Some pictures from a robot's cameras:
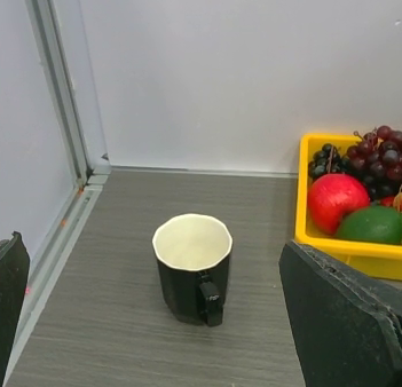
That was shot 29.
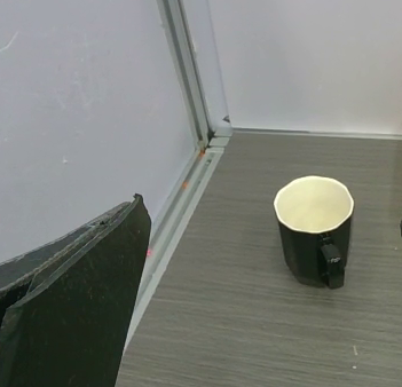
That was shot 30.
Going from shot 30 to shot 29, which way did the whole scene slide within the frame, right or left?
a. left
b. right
a
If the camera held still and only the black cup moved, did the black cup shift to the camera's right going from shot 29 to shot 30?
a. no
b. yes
b
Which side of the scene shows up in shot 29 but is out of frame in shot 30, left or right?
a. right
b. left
a
